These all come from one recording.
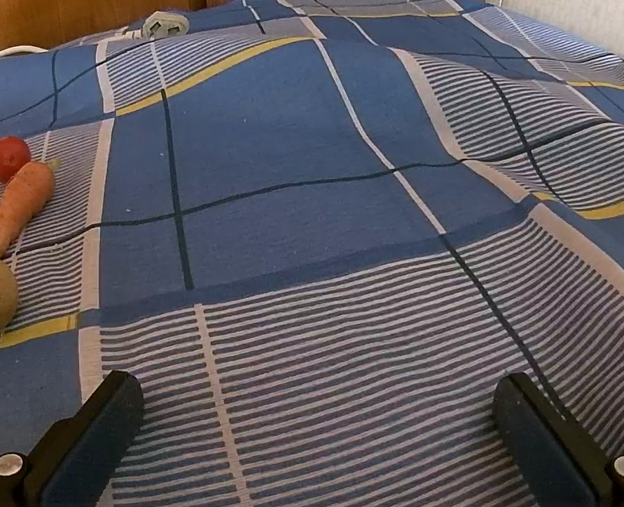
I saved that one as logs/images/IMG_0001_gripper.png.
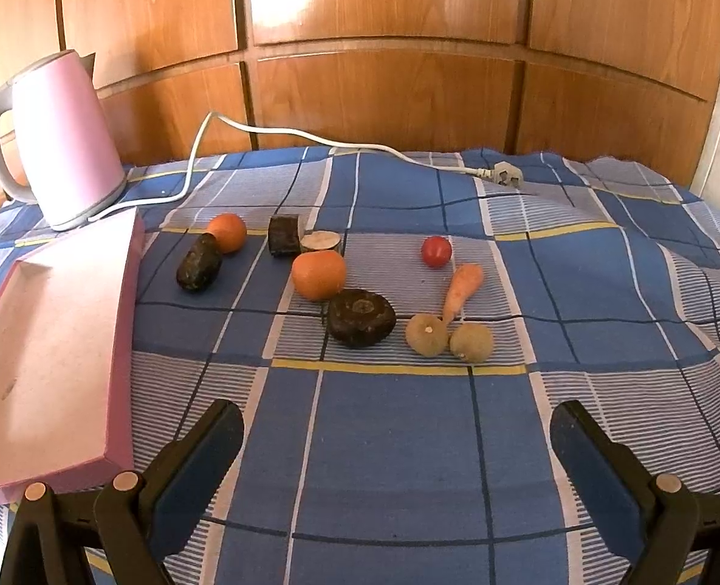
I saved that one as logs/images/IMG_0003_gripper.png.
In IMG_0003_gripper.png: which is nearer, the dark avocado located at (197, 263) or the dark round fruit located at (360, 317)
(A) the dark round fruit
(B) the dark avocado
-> (A)
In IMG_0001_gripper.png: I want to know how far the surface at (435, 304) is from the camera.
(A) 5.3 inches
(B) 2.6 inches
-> (A)
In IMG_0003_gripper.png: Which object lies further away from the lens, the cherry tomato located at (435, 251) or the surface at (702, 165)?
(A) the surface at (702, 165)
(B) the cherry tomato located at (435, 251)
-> (A)
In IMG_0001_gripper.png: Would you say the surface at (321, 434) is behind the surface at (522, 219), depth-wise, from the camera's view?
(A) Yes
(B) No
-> (B)
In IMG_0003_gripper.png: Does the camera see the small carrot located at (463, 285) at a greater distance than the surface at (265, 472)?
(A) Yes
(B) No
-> (A)
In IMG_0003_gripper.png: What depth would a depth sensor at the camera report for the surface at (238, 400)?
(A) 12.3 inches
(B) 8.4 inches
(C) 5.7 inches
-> (B)
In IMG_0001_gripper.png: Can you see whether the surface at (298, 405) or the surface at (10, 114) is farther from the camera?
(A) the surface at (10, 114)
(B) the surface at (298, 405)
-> (A)
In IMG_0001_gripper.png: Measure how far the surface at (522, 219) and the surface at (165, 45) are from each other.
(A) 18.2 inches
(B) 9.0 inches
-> (B)
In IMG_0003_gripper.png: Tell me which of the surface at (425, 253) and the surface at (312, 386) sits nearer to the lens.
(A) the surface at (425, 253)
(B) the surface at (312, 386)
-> (B)
